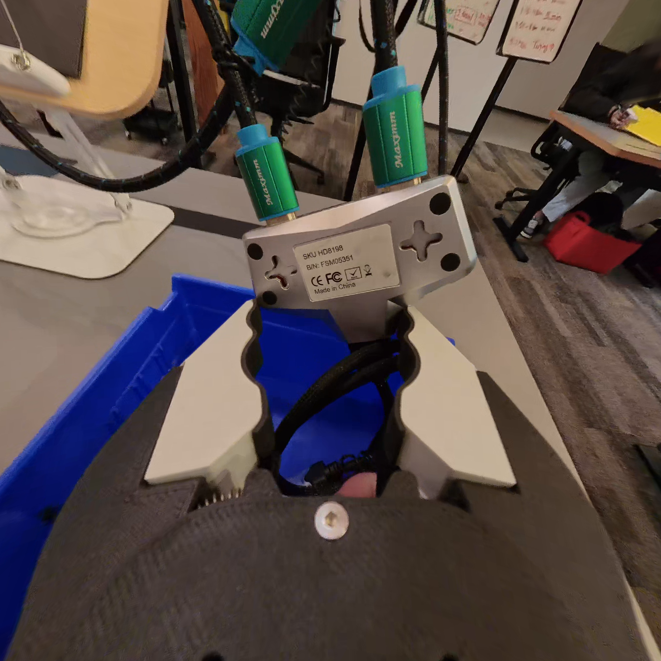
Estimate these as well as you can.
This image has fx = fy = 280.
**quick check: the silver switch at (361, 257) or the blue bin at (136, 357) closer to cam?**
the silver switch

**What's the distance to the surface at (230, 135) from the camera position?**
2374 millimeters

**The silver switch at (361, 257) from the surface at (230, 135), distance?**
2924 millimeters

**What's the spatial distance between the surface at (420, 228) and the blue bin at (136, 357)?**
176 millimeters

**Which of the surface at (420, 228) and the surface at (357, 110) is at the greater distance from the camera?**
the surface at (357, 110)

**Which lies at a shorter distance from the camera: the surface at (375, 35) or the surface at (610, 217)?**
the surface at (375, 35)

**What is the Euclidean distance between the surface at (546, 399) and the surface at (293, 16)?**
1533 millimeters

